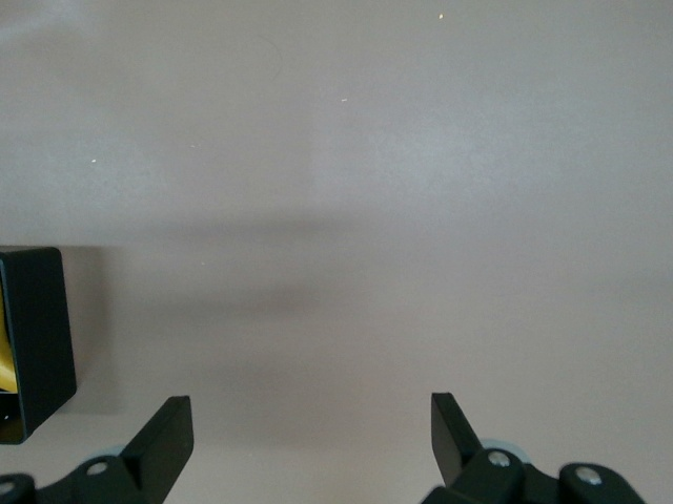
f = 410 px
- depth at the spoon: not in the image
